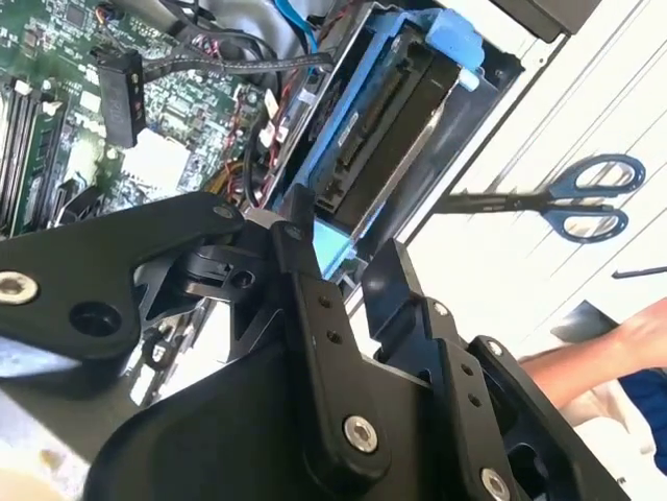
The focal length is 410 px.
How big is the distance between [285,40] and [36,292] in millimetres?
295

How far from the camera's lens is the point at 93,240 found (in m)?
0.08

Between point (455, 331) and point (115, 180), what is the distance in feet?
1.09

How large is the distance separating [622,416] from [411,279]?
0.55 metres

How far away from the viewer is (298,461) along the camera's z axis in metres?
0.07

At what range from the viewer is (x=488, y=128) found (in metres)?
0.18

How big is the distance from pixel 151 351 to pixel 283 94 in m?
0.28

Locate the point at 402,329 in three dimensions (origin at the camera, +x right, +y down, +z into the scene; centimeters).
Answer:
(2.1, 2.4, 12.3)

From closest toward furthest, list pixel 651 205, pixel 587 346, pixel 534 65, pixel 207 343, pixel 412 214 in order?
pixel 534 65
pixel 412 214
pixel 207 343
pixel 651 205
pixel 587 346

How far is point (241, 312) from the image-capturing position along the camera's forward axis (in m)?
0.11

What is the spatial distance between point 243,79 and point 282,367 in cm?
28.2

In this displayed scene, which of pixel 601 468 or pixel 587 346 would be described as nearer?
pixel 601 468

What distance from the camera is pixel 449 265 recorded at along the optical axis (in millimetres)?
421

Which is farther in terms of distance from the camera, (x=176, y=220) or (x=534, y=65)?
(x=534, y=65)

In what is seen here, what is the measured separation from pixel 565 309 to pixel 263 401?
46.5cm

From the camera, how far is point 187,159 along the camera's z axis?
33.9 centimetres

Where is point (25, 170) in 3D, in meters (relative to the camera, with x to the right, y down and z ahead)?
(-0.247, -0.063, 0.329)

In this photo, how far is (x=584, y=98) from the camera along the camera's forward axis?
13.06 inches

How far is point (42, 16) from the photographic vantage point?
291mm

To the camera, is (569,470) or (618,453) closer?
(569,470)

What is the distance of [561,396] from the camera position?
55.9 cm

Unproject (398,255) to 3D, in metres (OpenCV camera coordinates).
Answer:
(0.024, 0.002, 0.147)

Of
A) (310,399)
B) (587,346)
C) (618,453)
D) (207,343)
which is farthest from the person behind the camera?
(587,346)
